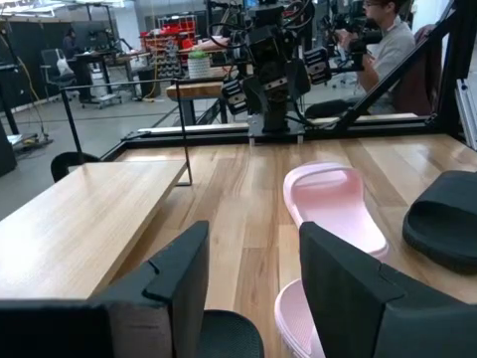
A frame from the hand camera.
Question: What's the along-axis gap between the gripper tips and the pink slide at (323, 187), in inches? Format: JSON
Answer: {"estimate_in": 12}

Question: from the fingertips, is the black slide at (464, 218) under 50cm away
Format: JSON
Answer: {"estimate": true}

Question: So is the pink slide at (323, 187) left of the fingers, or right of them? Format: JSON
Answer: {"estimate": "right"}

